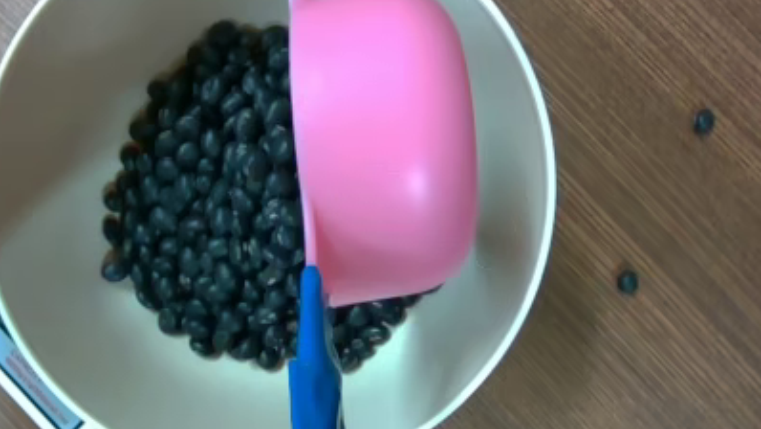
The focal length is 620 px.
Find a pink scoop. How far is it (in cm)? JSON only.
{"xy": [383, 108], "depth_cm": 12.8}
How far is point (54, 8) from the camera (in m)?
0.182
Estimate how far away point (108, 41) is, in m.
0.204
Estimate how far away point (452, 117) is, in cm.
13.0
